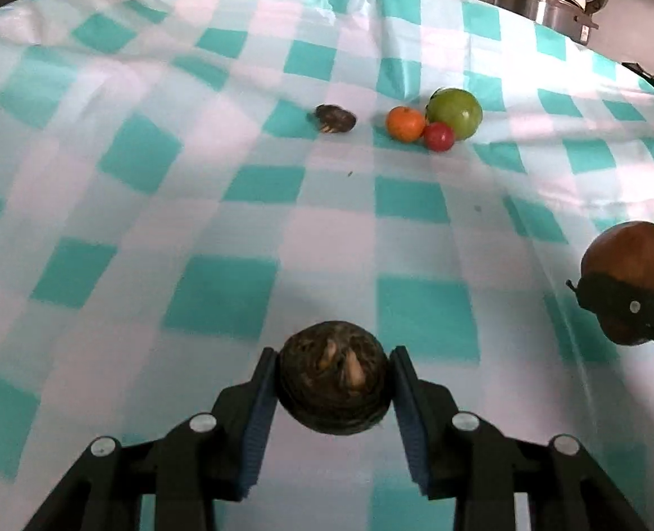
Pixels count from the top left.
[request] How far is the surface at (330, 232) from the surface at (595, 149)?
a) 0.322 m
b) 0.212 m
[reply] a
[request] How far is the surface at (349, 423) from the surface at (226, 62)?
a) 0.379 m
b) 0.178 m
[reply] a
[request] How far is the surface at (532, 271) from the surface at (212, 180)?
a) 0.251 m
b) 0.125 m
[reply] a
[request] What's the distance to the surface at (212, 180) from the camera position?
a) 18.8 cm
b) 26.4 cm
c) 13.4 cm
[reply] b
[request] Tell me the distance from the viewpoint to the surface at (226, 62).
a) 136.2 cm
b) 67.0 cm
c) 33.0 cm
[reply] c
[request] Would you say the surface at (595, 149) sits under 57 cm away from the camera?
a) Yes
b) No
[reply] a
